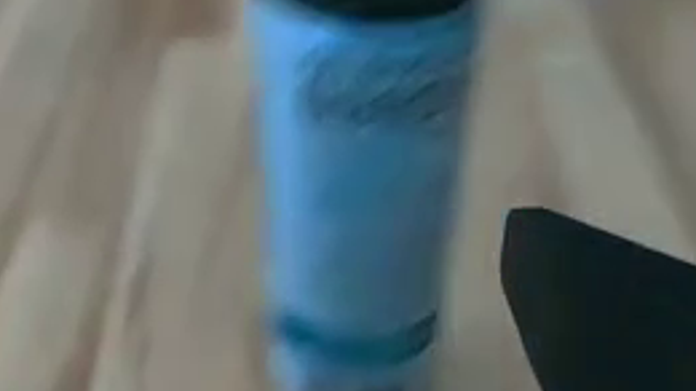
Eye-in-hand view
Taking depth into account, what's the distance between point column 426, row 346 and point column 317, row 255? About 5.8 centimetres
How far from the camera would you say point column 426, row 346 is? About 28.0 centimetres
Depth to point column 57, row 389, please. About 30.1 centimetres
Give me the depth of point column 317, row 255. About 24.1 centimetres
